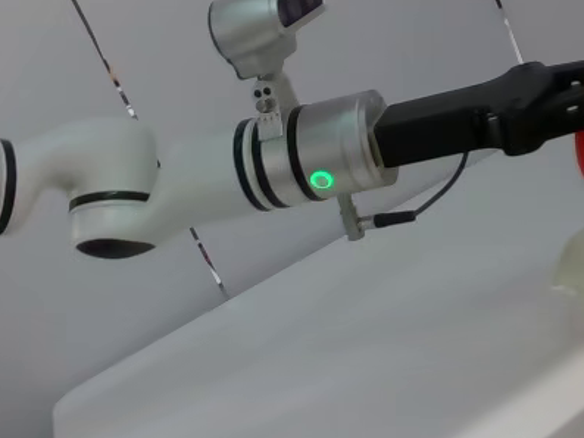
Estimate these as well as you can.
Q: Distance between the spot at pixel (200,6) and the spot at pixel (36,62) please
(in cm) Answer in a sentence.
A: The distance is about 16.8 cm.
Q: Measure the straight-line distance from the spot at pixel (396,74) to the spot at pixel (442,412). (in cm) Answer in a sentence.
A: It's about 47.4 cm.
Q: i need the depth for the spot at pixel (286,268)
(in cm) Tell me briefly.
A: 94.2 cm.
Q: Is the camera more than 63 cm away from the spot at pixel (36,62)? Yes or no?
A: Yes
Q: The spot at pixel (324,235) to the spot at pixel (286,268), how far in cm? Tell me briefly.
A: About 5.8 cm, straight-line.
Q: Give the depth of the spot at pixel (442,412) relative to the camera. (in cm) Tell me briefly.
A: Looks like 55.9 cm.
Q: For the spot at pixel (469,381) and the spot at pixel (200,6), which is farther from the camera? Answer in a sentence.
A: The spot at pixel (200,6) is the farther one.
